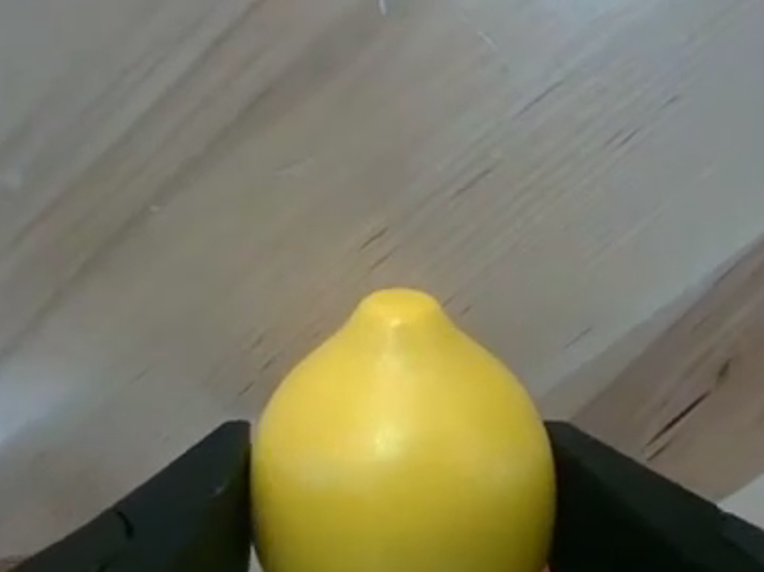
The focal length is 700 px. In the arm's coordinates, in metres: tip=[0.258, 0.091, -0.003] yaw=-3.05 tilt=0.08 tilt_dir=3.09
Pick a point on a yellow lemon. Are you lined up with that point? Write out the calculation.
Yellow lemon: pixel (403, 480)
Going straight down, the gripper lands at: (410, 459)
Offset right in the picture ≈ -0.005 m
Offset up in the picture ≈ 0.011 m (as if seen from straight overhead; perspective puts the point's pixel below the landing spot)
Picture right, in the arm's axes = (cos(yaw), sin(yaw)) = (cos(-3.05), sin(-3.05)) = (-0.996, -0.091)
Picture up, in the arm's axes = (-sin(yaw), cos(yaw)) = (0.091, -0.996)
Move = offset right × picture right + offset up × picture up = -0.005 × (-0.996, -0.091) + 0.011 × (0.091, -0.996) = (0.006, -0.011) m
Goal = tip + move = (0.258, 0.091) + (0.006, -0.011) = (0.264, 0.080) m
Distance to move = √(0.006² + (-0.011)²) = 0.013 m
Lined up (within 0.02 m)? 0.013 < 0.02, so yes
